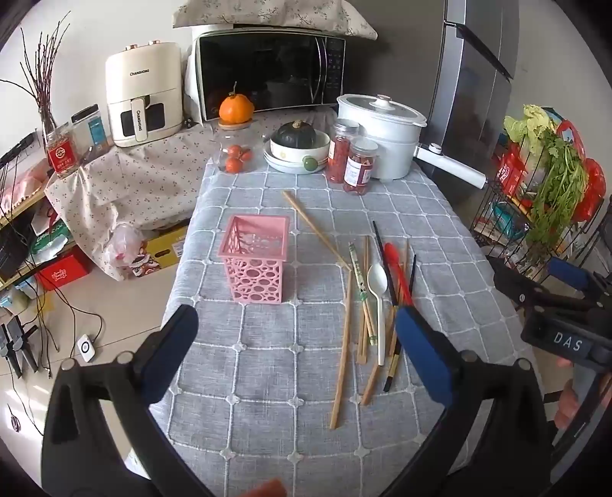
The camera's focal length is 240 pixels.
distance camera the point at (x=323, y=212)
45.5 cm.
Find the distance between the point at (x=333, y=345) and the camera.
27.1 cm.
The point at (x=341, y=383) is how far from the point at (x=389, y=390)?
6.2 cm.
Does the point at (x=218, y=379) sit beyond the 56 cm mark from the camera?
No.
